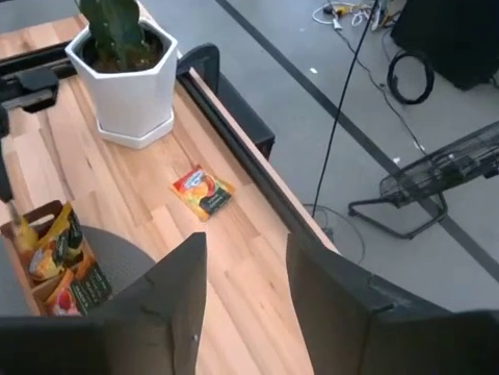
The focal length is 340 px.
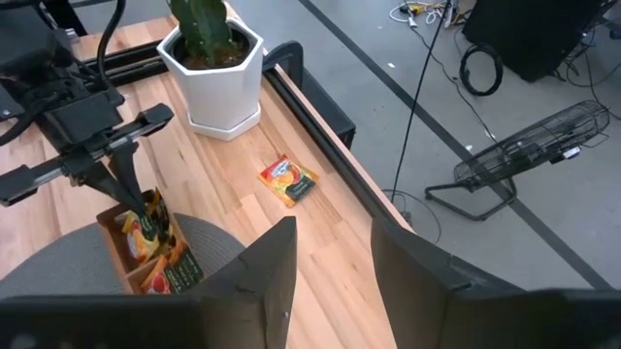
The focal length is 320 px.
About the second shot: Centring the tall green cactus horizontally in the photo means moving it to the right.
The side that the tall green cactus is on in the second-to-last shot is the left.
